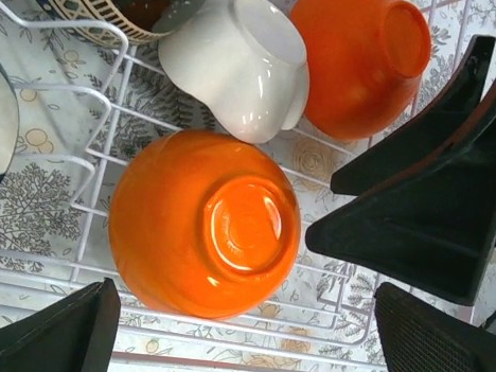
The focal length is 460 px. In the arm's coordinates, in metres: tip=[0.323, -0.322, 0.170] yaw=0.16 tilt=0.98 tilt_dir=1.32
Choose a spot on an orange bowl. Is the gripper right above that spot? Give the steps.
Orange bowl: at (202, 219)
Where the gripper would land: (157, 266)
Gap right in the image ≈ 0.018 m
Gap up in the image ≈ 0.022 m
Image right, in the arm's axes = (cos(yaw), sin(yaw)) = (cos(0.16), sin(0.16)) = (0.987, 0.159)
Image up, in the arm's axes = (-sin(yaw), cos(yaw)) = (-0.159, 0.987)
Move = gap right × image right + gap up × image up = 0.018 × (0.987, 0.159) + 0.022 × (-0.159, 0.987) = (0.014, 0.025) m
Goal = tip + move = (0.323, -0.322) + (0.014, 0.025) = (0.337, -0.297) m
Length of the move = √(0.014² + 0.025²) = 0.029 m
Lined up (within 0.02 m)? 0.029 ≥ 0.02, so no
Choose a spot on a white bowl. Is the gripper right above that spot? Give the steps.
White bowl: at (233, 57)
Where the gripper would land: (157, 266)
Gap right in the image ≈ 0.040 m
Gap up in the image ≈ 0.108 m
Image right, in the arm's axes = (cos(yaw), sin(yaw)) = (cos(0.16), sin(0.16)) = (0.987, 0.159)
Image up, in the arm's axes = (-sin(yaw), cos(yaw)) = (-0.159, 0.987)
Move = gap right × image right + gap up × image up = 0.040 × (0.987, 0.159) + 0.108 × (-0.159, 0.987) = (0.022, 0.113) m
Goal = tip + move = (0.323, -0.322) + (0.022, 0.113) = (0.345, -0.209) m
Length of the move = √(0.022² + 0.113²) = 0.115 m
Lined up (within 0.02 m)? 0.115 ≥ 0.02, so no
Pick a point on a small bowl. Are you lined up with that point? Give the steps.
Small bowl: at (146, 1)
Where the gripper would land: (157, 266)
Gap right in the image ≈ -0.014 m
Gap up in the image ≈ 0.116 m
Image right, in the arm's axes = (cos(yaw), sin(yaw)) = (cos(0.16), sin(0.16)) = (0.987, 0.159)
Image up, in the arm's axes = (-sin(yaw), cos(yaw)) = (-0.159, 0.987)
Move = gap right × image right + gap up × image up = -0.014 × (0.987, 0.159) + 0.116 × (-0.159, 0.987) = (-0.032, 0.112) m
Goal = tip + move = (0.323, -0.322) + (-0.032, 0.112) = (0.291, -0.210) m
Length of the move = √((-0.032)² + 0.112²) = 0.116 m
Lined up (within 0.02 m)? 0.116 ≥ 0.02, so no
